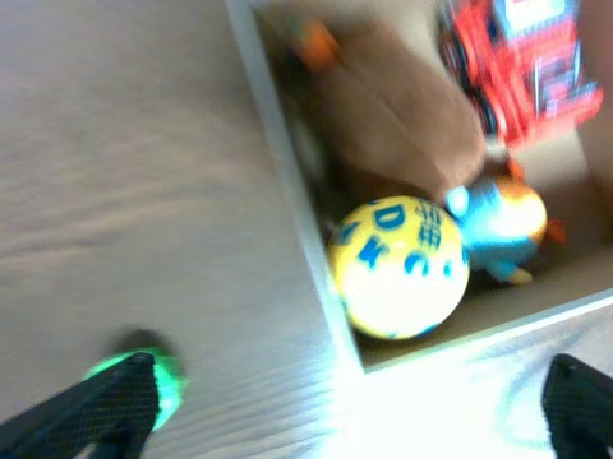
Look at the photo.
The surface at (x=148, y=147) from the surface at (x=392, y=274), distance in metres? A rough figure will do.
0.20 metres.
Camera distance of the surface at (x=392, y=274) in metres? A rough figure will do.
0.18 metres.
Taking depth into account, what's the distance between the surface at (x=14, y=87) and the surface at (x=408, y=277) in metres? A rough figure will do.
0.30 metres.
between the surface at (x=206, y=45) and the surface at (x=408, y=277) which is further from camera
The surface at (x=206, y=45).
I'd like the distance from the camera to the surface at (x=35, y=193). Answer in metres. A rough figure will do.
0.30 metres.
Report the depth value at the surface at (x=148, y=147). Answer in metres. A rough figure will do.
0.30 metres.
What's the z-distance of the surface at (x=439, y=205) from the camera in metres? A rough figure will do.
0.21 metres.
